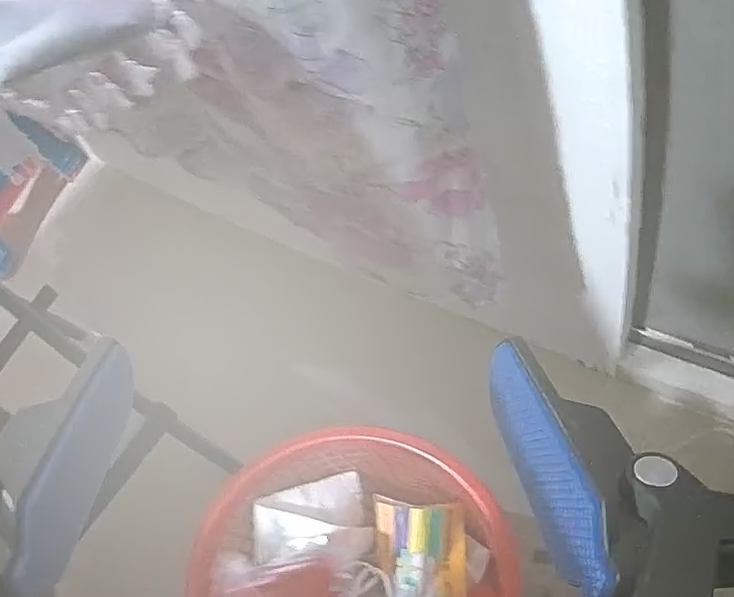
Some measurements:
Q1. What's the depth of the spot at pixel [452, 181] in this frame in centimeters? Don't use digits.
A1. thirty-nine centimetres

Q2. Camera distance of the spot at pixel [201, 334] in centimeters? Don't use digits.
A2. one hundred two centimetres

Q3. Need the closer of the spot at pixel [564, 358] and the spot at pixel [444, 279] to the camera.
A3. the spot at pixel [444, 279]

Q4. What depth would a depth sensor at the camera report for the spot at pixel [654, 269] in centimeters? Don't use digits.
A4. fifty-six centimetres

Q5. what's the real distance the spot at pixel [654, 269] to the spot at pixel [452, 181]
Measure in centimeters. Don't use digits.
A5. twenty-nine centimetres

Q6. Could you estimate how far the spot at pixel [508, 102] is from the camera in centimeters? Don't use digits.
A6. forty-one centimetres

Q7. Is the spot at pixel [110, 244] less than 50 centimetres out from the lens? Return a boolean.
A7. false

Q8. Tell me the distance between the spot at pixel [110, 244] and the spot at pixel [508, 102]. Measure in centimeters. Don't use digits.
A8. one hundred two centimetres

